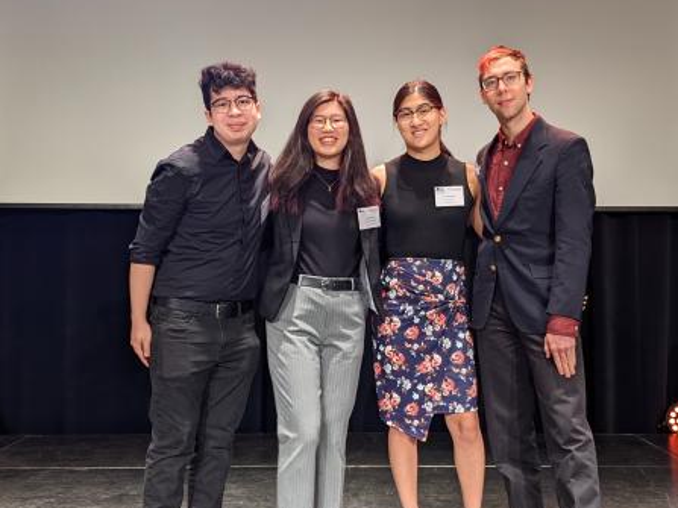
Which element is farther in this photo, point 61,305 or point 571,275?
point 61,305

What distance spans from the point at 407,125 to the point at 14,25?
3.12 metres

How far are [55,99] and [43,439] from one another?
191 cm

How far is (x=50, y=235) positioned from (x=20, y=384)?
882 millimetres

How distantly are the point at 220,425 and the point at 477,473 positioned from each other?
29.6 inches

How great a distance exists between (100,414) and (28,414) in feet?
1.38

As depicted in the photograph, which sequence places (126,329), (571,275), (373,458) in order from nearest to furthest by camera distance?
(571,275) → (373,458) → (126,329)

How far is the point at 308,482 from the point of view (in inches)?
85.3

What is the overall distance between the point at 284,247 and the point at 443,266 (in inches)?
17.9

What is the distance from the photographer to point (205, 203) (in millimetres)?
2186

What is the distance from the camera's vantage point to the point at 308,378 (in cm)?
216

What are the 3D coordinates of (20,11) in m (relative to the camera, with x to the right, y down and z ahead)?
(-1.77, -1.35, 4.48)

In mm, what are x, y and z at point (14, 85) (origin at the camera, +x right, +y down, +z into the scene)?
(-1800, -935, 4463)

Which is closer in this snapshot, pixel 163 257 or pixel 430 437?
pixel 163 257

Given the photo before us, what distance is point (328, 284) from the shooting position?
2172 millimetres

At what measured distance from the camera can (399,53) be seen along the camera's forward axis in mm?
4414

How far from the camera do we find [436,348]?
2.25 m

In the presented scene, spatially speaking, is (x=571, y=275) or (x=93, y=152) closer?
(x=571, y=275)

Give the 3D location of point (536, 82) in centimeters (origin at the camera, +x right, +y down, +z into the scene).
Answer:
(110, -96, 439)

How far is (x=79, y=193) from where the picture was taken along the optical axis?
14.5 feet

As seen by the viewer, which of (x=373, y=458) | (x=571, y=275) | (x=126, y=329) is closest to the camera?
(x=571, y=275)

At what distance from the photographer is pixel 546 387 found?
6.93 feet

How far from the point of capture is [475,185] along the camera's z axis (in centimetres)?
235
